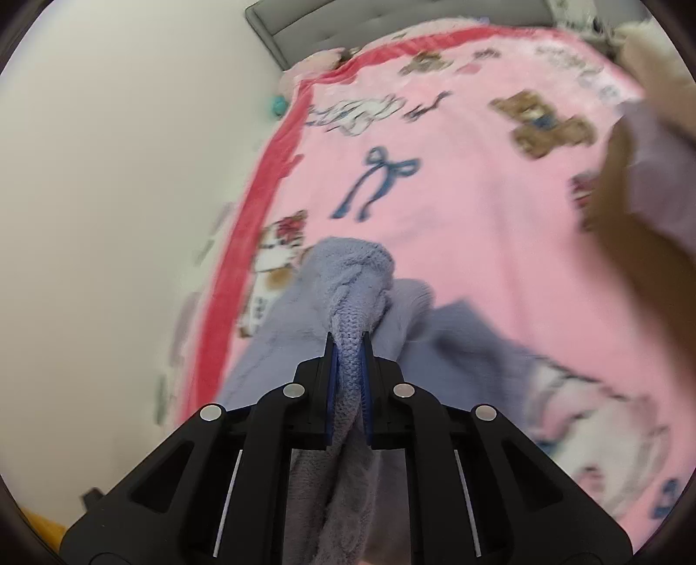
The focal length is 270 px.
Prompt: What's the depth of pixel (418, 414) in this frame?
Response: Approx. 2.5 in.

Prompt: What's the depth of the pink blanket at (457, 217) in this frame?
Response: Approx. 13.5 in.

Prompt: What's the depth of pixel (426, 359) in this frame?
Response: Approx. 7.4 in.

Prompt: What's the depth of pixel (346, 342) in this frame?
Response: Approx. 4.2 in.

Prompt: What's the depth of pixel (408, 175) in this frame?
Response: Approx. 16.7 in.

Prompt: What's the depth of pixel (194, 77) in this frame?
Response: Approx. 28.5 in.

